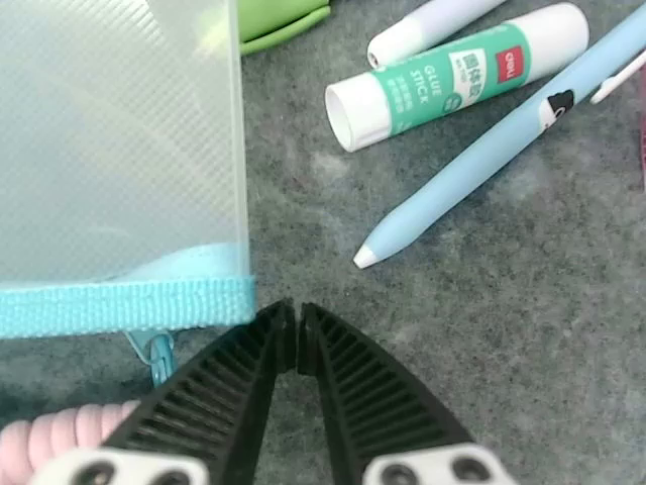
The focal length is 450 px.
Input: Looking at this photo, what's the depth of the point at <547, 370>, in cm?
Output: ~14.9 centimetres
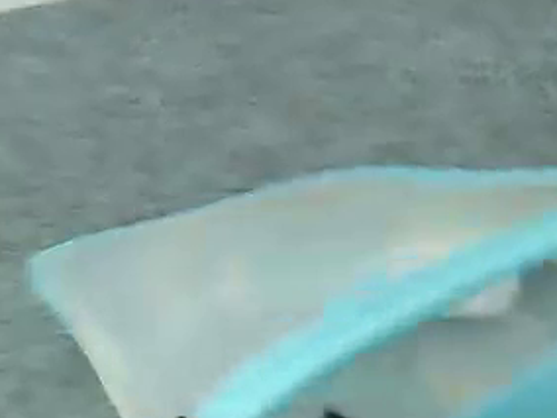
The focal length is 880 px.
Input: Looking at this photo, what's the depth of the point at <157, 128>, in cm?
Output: ~33.1 centimetres
